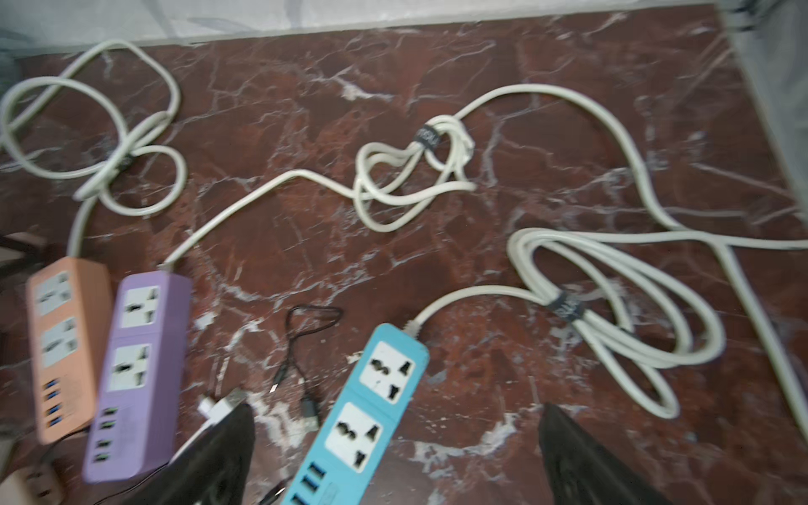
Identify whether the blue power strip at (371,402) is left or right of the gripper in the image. left
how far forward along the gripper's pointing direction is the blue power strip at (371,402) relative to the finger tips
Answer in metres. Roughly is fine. 0.09
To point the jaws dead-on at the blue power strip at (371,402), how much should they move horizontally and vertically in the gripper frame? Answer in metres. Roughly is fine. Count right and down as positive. (-0.02, 0.11)
